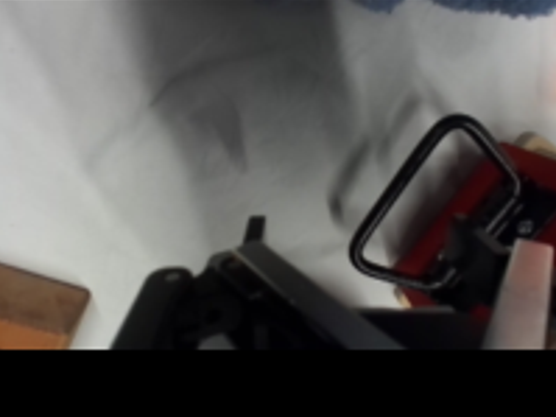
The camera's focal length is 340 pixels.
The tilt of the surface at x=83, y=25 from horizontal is 0°.
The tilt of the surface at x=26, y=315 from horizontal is 84°.
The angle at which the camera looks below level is 66°.
